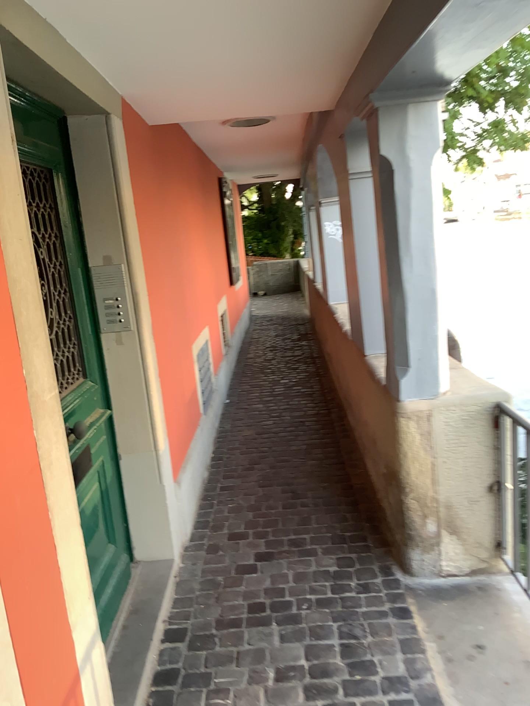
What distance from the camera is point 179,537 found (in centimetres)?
284

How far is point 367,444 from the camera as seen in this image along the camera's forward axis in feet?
11.1

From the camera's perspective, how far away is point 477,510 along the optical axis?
2.37 meters

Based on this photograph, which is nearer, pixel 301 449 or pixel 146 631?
pixel 146 631

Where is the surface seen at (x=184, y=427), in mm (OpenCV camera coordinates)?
(-475, 449, 3461)

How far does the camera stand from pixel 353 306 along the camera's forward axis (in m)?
3.26

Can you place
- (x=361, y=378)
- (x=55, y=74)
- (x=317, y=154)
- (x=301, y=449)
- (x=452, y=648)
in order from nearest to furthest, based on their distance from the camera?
1. (x=55, y=74)
2. (x=452, y=648)
3. (x=361, y=378)
4. (x=301, y=449)
5. (x=317, y=154)

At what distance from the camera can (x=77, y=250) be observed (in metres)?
2.30

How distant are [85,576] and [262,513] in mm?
1620

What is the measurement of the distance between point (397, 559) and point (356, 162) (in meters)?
1.95

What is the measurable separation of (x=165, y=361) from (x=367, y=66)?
1612 millimetres

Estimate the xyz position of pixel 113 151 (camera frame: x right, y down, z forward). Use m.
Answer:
(-0.60, -0.78, 2.32)

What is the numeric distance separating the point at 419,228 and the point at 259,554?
158 centimetres

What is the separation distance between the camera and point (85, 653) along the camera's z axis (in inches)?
58.9

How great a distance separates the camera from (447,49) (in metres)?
1.61

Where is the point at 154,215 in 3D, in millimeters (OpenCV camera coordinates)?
(-551, -672, 2918)

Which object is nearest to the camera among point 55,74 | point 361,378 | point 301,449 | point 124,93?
point 55,74

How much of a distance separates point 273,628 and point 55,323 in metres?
1.36

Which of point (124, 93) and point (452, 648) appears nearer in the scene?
point (452, 648)

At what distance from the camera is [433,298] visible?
223 centimetres

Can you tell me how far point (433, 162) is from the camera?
7.06ft

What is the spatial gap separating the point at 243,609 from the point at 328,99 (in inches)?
86.6

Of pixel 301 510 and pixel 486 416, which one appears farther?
pixel 301 510
